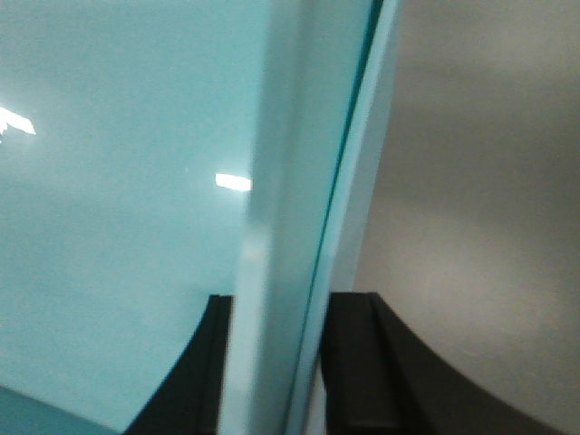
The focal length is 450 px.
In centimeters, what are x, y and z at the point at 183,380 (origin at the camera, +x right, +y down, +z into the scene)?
(-1.9, 3.1, 8.0)

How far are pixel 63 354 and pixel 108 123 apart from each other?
10.6 cm

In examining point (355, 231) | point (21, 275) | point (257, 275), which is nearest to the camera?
point (257, 275)

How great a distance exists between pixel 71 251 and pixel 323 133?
15.1cm

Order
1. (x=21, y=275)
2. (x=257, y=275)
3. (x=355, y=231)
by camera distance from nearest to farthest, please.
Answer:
(x=257, y=275)
(x=355, y=231)
(x=21, y=275)

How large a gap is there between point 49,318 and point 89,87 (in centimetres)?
10.5

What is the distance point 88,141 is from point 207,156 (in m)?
0.052

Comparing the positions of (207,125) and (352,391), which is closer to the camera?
(352,391)

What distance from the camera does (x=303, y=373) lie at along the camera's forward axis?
96 mm

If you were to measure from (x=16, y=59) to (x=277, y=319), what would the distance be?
7.28 inches

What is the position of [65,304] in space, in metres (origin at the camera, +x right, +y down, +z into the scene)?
(-0.098, 0.045, 0.199)

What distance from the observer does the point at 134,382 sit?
0.642 ft

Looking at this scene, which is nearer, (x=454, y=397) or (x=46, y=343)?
(x=454, y=397)

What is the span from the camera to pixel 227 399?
0.074 meters

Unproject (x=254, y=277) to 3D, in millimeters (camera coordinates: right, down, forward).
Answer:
(-5, 11, 67)

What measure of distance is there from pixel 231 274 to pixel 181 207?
33 mm

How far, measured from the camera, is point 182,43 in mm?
171

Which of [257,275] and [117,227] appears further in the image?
[117,227]

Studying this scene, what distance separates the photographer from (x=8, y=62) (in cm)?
19.6

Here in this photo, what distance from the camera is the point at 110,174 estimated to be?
7.11 inches

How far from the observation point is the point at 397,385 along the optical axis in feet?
0.261

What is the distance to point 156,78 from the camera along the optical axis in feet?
0.574

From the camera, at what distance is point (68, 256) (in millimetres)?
196
